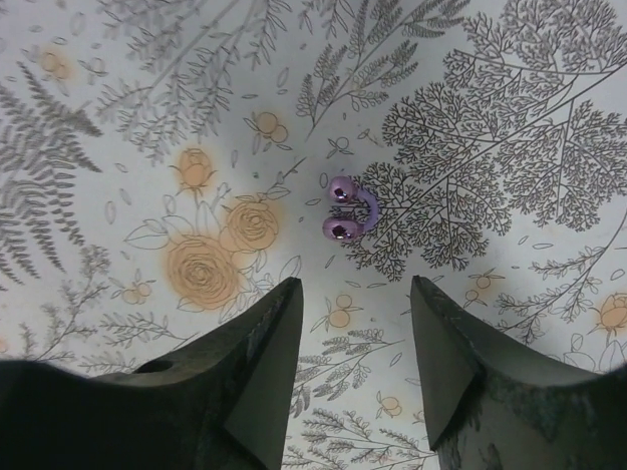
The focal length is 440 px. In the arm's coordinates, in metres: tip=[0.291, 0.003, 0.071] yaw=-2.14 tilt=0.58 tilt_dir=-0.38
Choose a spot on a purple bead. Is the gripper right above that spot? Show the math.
Purple bead: pixel (340, 228)
Going straight down, the gripper lands at: (374, 229)
Gap right in the picture ≈ -0.014 m
Gap up in the picture ≈ 0.005 m
Picture right, in the arm's axes = (cos(yaw), sin(yaw)) = (cos(-2.14), sin(-2.14)) = (-0.539, -0.842)
Picture up, in the arm's axes = (-sin(yaw), cos(yaw)) = (0.842, -0.539)
Move = gap right × picture right + gap up × picture up = -0.014 × (-0.539, -0.842) + 0.005 × (0.842, -0.539) = (0.012, 0.009) m
Target = tip + move = (0.291, 0.003) + (0.012, 0.009) = (0.303, 0.012) m
Length of the move = √(0.012² + 0.009²) = 0.015 m
Lined up (within 0.02 m)? 0.015 < 0.02, so yes
